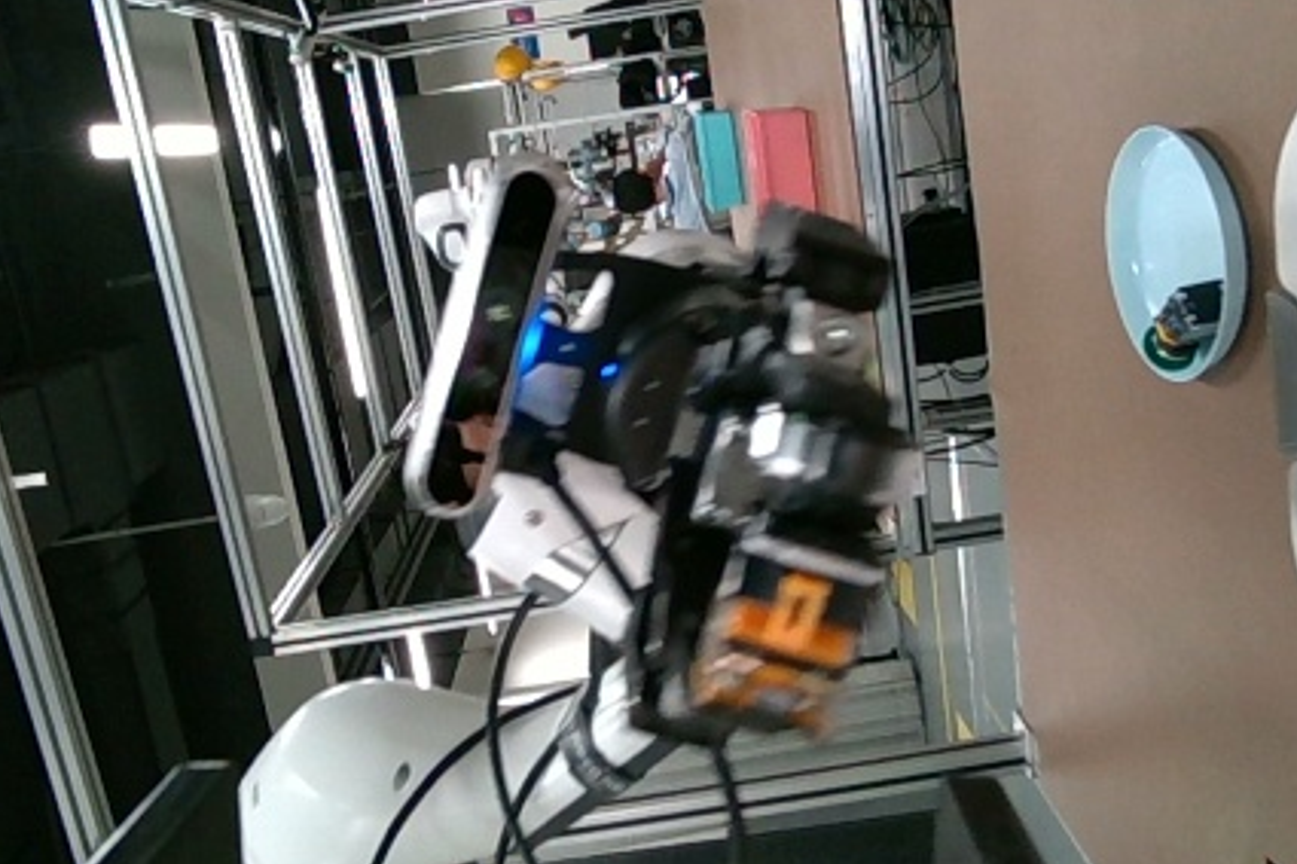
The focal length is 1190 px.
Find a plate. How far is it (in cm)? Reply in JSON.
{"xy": [1173, 224], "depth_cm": 84.8}
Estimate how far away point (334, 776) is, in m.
0.560
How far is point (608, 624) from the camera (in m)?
0.418
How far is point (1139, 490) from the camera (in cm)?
99.5
